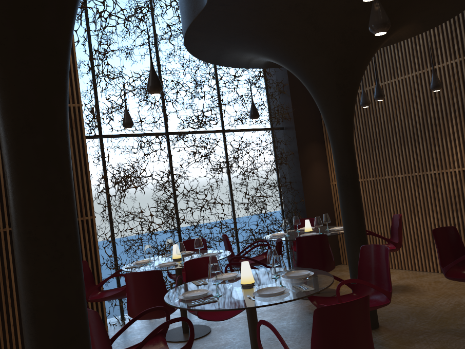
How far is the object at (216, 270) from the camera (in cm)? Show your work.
Edge pixels: (213, 255), (217, 284)
True size ≈ 30.8 cm
Size in pixels = √((217 - 213)² + (284 - 255)²) = 29 px
Focal length ≈ 450 px
Distance from the camera = focal length × true size / size in pixels = 450 × 30.8 / 29 = 477.9 cm
